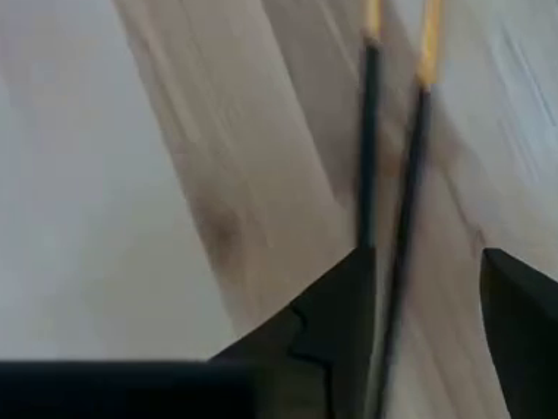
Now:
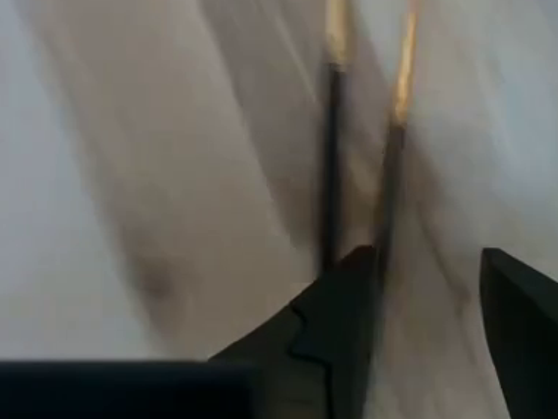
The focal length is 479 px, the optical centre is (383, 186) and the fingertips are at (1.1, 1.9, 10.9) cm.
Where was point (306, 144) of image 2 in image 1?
[346, 111]
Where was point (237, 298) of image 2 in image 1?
[292, 252]
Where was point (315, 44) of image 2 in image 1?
[354, 24]
